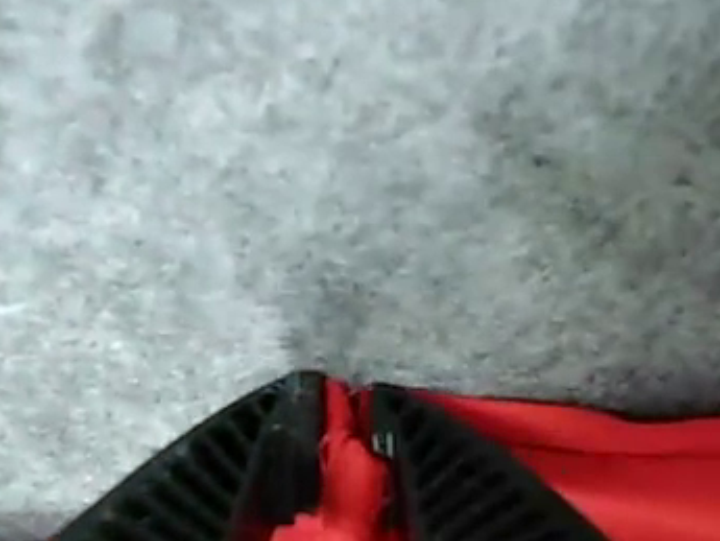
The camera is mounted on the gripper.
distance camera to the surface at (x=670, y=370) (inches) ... 6
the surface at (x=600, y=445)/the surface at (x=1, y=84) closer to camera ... surface at (x=1, y=84)
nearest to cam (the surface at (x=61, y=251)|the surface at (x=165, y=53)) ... surface at (x=165, y=53)
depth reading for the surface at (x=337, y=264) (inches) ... 5
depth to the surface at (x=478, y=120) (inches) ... 5
